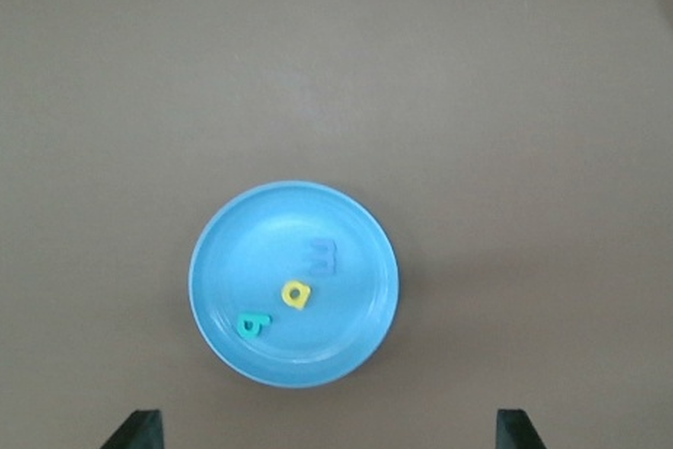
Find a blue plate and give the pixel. (x=233, y=261)
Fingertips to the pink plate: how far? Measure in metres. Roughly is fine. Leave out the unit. pink plate not visible
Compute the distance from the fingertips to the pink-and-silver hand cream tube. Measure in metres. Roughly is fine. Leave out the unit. not in frame
